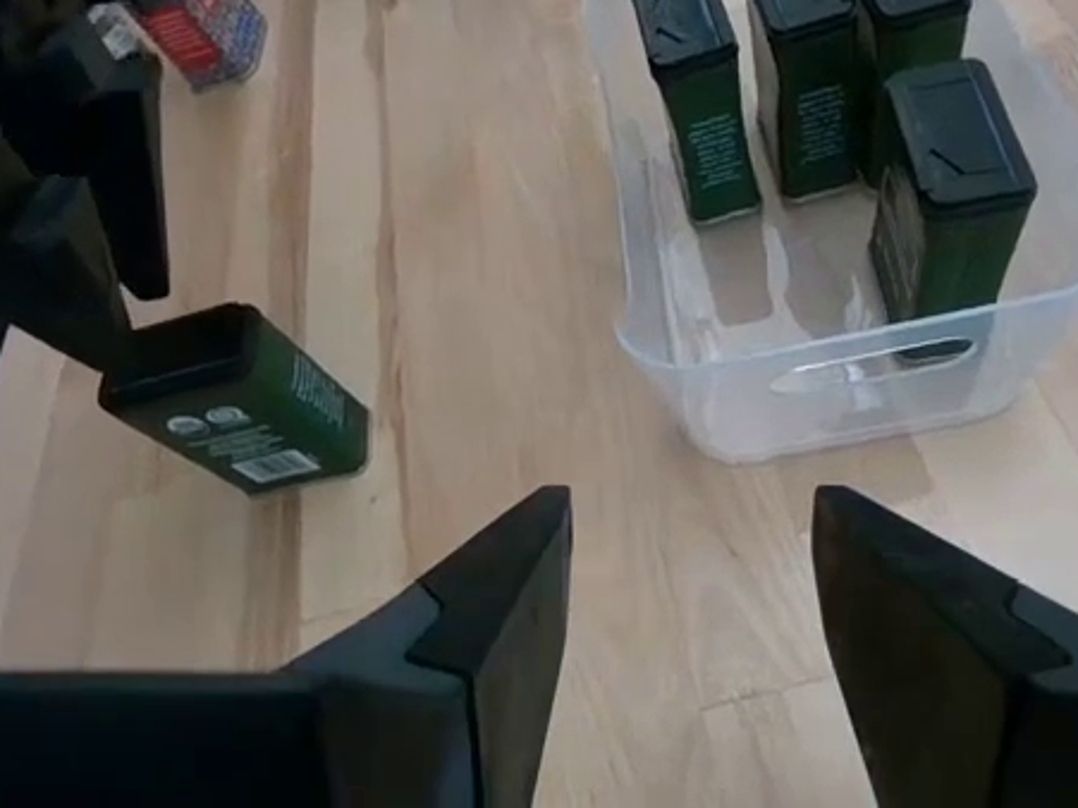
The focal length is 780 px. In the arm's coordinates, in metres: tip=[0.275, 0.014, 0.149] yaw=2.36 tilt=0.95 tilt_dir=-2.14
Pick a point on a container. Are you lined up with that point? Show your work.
Container: pixel (792, 292)
Going straight down, the gripper lands at: (801, 700)
Gap right in the picture ≈ 0.016 m
Gap up in the picture ≈ 0.151 m
Picture right, in the arm's axes = (cos(yaw), sin(yaw)) = (cos(2.36), sin(2.36)) = (-0.710, 0.704)
Picture up, in the arm's axes = (-sin(yaw), cos(yaw)) = (-0.704, -0.710)
Move = gap right * picture right + gap up * picture up = 0.016 * (-0.710, 0.704) + 0.151 * (-0.704, -0.710) = (-0.118, -0.096) m
Target = tip + move = (0.275, 0.014) + (-0.118, -0.096) = (0.157, -0.082) m
Length of the move = sqrt((-0.118)^2 + (-0.096)^2) = 0.152 m
Lined up (within 0.02 m)? 0.152 >= 0.02, so no
